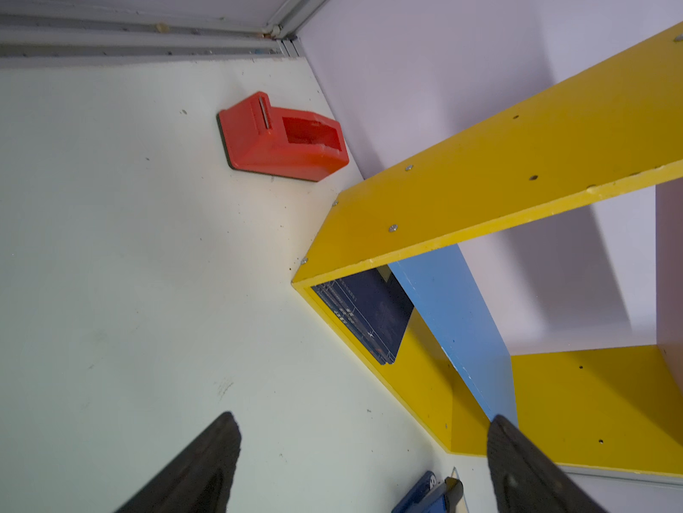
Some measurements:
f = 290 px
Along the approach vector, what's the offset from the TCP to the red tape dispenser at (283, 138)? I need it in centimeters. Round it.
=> 28
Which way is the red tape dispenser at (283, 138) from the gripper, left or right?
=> left
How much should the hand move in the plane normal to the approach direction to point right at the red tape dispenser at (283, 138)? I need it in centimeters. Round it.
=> 9 left / 6 up
